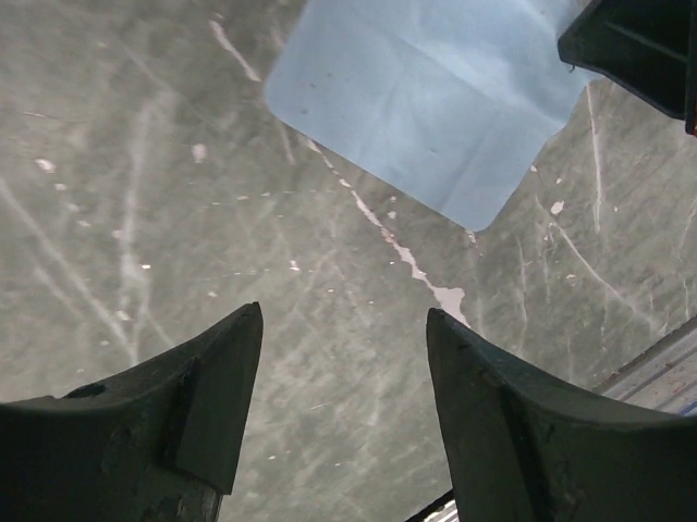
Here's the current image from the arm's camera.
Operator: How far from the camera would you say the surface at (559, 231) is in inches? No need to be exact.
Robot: About 10 inches.
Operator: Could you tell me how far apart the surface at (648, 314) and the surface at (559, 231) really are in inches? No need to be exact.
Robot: I'd say 4 inches.
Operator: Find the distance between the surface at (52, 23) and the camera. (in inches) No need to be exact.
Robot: Its depth is about 7 inches.
